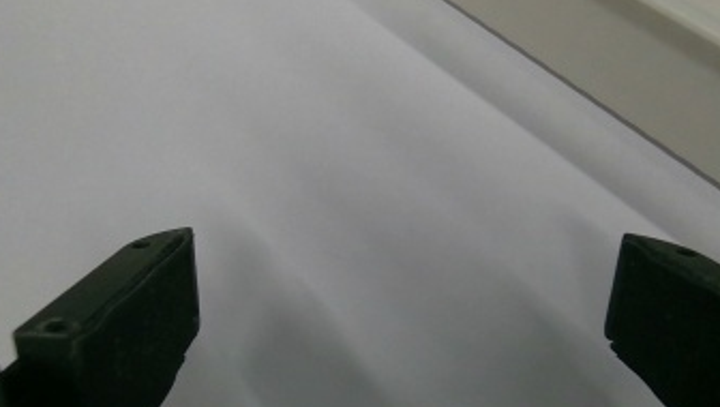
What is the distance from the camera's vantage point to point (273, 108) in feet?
0.45

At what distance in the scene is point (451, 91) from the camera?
0.14 m

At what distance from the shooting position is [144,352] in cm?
6.8

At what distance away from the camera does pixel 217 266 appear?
4.72 inches

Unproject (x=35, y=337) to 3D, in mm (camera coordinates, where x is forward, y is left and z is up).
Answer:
(54, 39, -16)

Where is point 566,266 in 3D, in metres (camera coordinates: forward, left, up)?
(0.117, -0.052, -0.016)

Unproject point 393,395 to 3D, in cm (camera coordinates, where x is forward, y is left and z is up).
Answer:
(10.7, -0.8, -4.4)

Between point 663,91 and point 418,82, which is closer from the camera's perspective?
point 663,91

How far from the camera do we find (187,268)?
0.08m

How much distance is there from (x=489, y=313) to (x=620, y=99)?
0.226 ft

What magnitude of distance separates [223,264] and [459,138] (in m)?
0.07

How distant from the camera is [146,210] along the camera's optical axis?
0.13 meters

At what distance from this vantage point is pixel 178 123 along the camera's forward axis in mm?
137

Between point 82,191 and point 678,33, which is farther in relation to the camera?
point 82,191

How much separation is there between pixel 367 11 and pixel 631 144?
0.09m

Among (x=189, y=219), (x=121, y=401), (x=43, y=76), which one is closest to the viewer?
(x=121, y=401)

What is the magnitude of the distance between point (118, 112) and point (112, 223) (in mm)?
36

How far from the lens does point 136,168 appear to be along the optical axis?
5.19 inches

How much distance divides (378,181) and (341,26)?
55mm

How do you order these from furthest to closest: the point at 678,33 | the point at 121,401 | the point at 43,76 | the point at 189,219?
the point at 43,76 → the point at 189,219 → the point at 678,33 → the point at 121,401

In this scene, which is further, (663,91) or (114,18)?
(114,18)

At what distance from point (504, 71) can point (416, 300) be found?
0.241ft

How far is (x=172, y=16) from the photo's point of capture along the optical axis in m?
0.15
